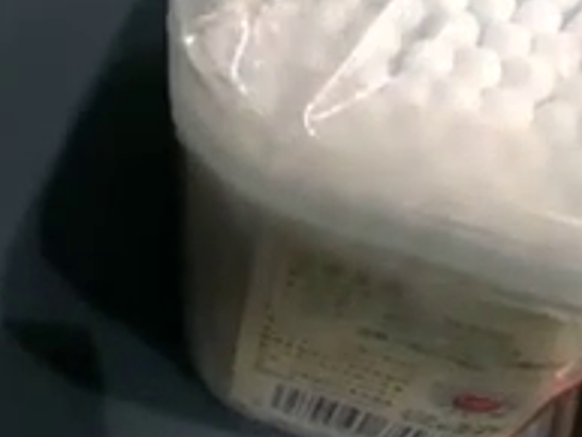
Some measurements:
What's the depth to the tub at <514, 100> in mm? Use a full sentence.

The depth of the tub at <514, 100> is 90mm.

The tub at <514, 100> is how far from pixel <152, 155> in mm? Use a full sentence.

The straight-line distance between pixel <152, 155> and the tub at <514, 100> is 100mm.

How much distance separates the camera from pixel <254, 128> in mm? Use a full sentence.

From the lens, pixel <254, 128> is about 89mm away.

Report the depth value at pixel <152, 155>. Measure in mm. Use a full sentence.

By my estimate, pixel <152, 155> is 179mm from the camera.

